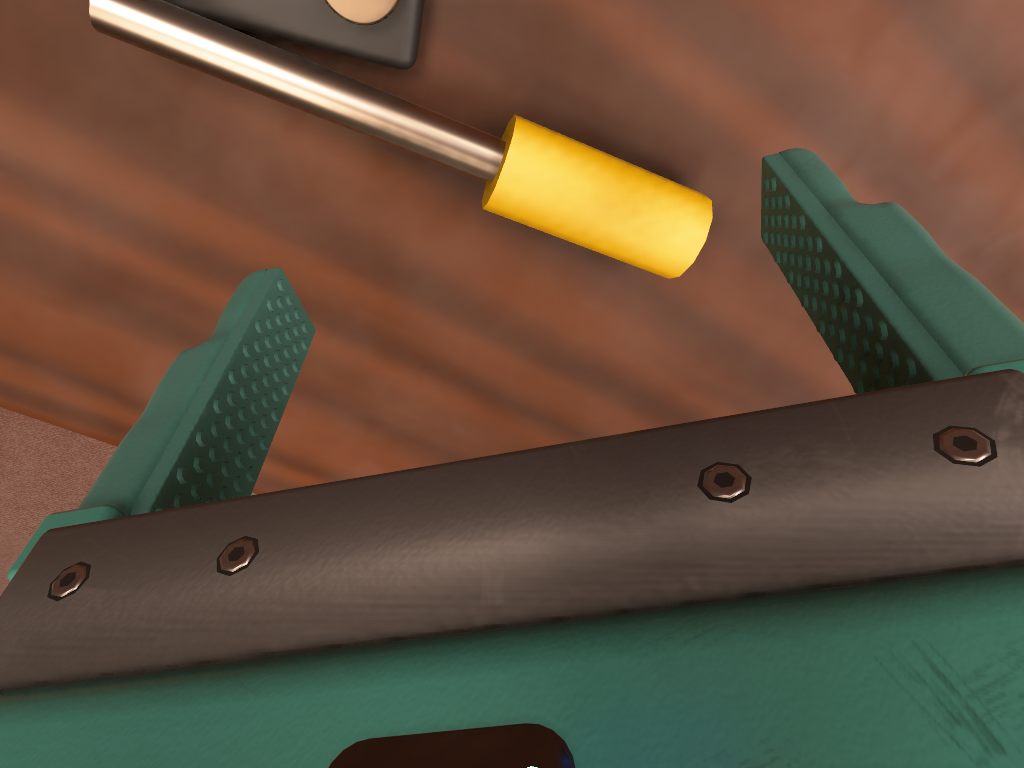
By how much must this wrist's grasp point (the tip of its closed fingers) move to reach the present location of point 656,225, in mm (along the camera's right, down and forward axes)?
(38, -12, 24)

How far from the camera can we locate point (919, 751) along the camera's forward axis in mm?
40

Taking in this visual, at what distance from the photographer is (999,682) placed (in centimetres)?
4.2

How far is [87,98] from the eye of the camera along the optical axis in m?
0.18

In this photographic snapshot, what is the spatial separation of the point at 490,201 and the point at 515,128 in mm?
19

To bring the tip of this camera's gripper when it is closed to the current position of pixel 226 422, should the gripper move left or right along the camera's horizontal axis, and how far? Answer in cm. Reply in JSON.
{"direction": "left", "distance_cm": 5.5}

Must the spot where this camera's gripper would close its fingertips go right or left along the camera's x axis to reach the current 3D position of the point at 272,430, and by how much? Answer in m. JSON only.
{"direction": "left", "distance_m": 0.052}

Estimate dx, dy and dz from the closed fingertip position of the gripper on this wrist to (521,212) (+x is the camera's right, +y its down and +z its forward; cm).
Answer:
(0.1, -1.5, 2.2)

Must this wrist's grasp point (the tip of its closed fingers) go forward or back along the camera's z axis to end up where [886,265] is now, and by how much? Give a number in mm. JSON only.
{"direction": "back", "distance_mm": 53}

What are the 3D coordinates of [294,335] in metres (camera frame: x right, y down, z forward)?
(-0.052, -0.012, 0.152)

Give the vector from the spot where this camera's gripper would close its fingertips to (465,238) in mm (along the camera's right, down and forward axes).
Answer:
(-16, -16, 55)

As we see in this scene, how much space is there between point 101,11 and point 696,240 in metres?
0.15

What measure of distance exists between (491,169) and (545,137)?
16 millimetres

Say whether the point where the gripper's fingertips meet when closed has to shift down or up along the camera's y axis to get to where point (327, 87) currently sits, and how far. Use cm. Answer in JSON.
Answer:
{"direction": "up", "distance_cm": 4.2}

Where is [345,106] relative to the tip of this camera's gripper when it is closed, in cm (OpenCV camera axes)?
(-4.3, -3.8, 0.9)

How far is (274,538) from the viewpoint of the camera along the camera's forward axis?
0.07 metres

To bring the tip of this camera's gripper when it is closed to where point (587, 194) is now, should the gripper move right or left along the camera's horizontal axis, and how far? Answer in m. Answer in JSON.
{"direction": "right", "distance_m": 0.019}

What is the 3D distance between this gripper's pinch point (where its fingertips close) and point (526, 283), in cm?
6.6

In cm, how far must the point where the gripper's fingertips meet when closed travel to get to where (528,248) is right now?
5.8

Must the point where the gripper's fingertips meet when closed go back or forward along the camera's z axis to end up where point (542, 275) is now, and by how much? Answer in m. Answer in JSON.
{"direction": "forward", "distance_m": 0.063}
